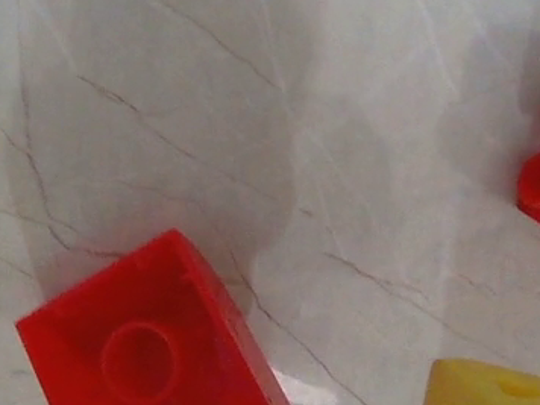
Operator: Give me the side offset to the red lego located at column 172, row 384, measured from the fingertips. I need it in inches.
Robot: 0.2 inches to the left.
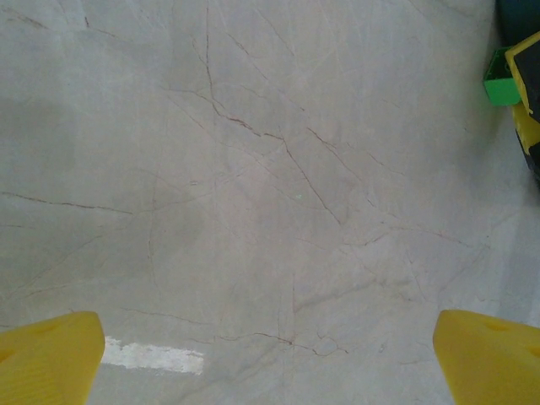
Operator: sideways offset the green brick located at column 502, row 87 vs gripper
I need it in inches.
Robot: 6.8 inches to the right.
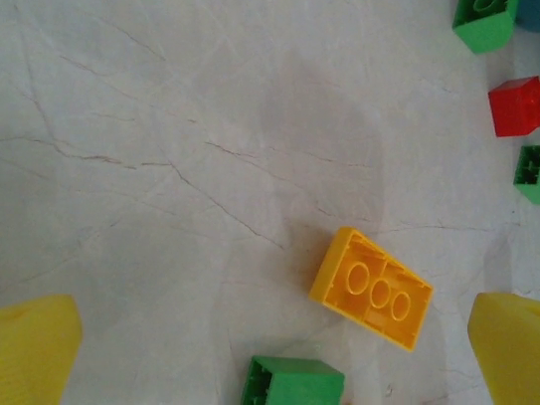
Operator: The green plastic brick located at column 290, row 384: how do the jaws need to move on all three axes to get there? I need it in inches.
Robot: 0.3 inches to the right, 2.6 inches down, 1.1 inches forward.
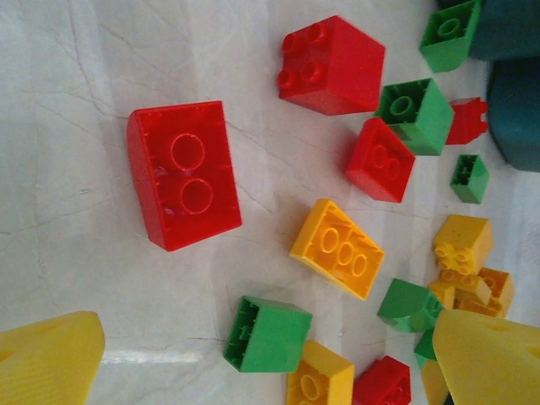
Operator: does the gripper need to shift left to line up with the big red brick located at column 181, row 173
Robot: Yes.
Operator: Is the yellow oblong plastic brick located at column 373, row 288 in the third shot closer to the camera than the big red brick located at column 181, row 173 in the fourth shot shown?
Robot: No.
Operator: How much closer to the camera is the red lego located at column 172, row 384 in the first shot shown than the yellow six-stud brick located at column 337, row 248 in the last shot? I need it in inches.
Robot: 3.4 inches.
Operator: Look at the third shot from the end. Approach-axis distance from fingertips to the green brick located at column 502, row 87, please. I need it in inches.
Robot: About 7.2 inches.
